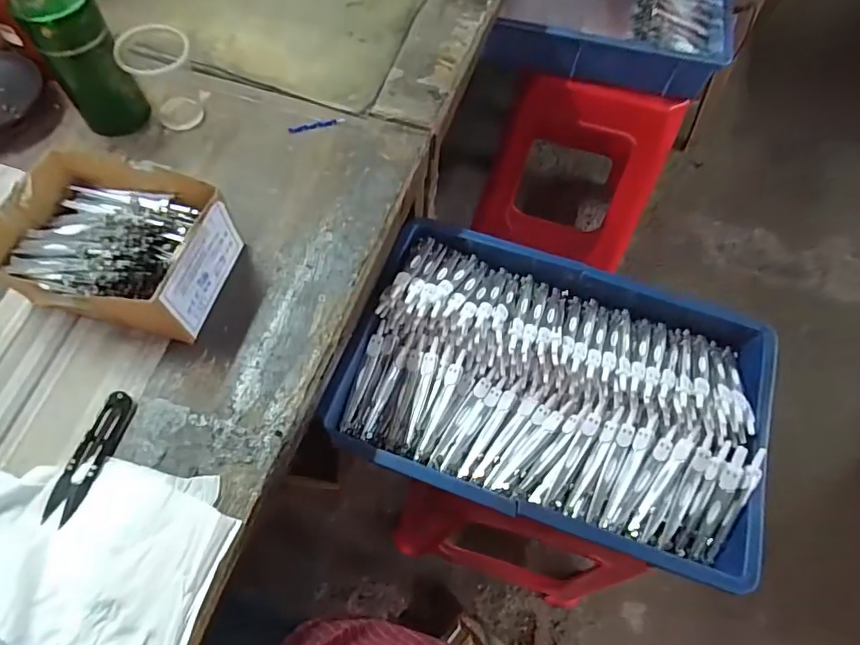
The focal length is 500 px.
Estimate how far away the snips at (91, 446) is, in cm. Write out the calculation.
Opposite edges: (124, 392), (43, 523)
True size ≈ 11.7 cm
Apparent size = √((124 − 43)² + (523 − 392)²) = 154 px
Distance = focal length × true size ÷ apparent size = 500 × 11.7 ÷ 154 = 38.0 cm
